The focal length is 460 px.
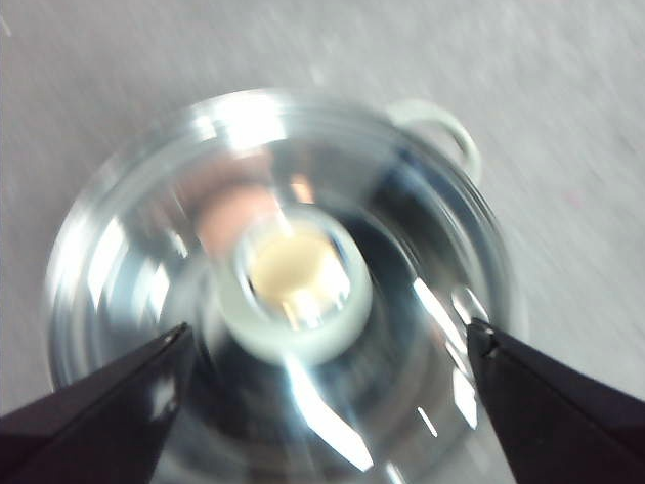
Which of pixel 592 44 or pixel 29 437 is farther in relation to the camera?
pixel 592 44

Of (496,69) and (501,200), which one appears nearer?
(501,200)

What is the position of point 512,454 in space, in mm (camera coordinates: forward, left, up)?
(108, -44, -50)

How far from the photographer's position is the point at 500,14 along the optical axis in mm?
487

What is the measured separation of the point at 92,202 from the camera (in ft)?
0.85

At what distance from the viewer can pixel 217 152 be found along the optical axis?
0.28 metres

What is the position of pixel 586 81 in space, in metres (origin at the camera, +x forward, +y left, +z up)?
(0.466, -0.265, 0.162)

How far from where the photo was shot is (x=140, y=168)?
0.868ft

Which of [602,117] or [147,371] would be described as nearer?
[147,371]

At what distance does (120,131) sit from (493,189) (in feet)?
1.12

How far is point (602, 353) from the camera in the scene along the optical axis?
1.265 feet

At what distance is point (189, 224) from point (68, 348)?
0.09 m

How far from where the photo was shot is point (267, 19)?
468 mm

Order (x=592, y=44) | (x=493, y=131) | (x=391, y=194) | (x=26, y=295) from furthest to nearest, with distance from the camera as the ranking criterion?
(x=592, y=44) → (x=493, y=131) → (x=26, y=295) → (x=391, y=194)

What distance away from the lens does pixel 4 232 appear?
390 millimetres

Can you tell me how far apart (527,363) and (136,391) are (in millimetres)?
84

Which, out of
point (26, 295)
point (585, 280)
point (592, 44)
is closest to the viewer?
point (26, 295)

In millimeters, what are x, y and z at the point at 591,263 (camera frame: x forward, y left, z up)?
(408, -237, -19)

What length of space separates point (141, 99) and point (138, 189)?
0.21 meters

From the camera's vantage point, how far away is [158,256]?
274 mm

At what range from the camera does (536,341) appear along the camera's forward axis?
386 millimetres

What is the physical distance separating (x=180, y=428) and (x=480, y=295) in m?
0.18

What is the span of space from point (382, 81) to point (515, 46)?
0.15 meters
